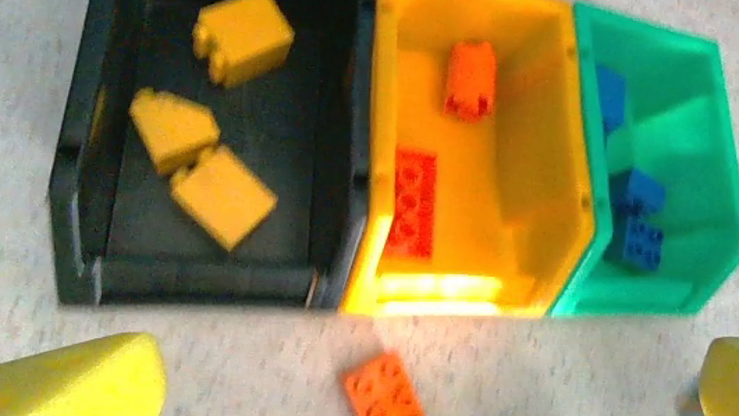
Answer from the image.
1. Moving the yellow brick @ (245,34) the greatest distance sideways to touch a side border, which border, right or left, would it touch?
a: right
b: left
a: right
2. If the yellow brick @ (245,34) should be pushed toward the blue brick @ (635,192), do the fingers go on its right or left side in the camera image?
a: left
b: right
a: left
